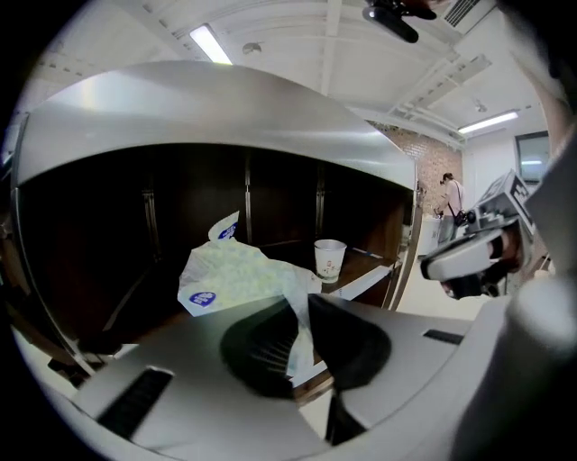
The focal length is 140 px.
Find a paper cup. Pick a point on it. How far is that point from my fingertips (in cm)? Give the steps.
Where the fingertips would meet: at (305, 290), depth ~ 11.0 cm
Paper cup: at (329, 257), depth ~ 28.3 cm
Ahead = object depth - fingertip depth = 28.3 - 11.0 = 17.3 cm
Right of the fingertips ~ 6.4 cm
Down from the fingertips ~ 1.1 cm
Distance = sqrt(ahead**2 + right**2 + down**2) = sqrt(17.3**2 + 6.4**2 + 1.1**2) = 18.5 cm
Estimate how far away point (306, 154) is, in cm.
13.0
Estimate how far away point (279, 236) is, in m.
0.58
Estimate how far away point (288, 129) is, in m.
0.11
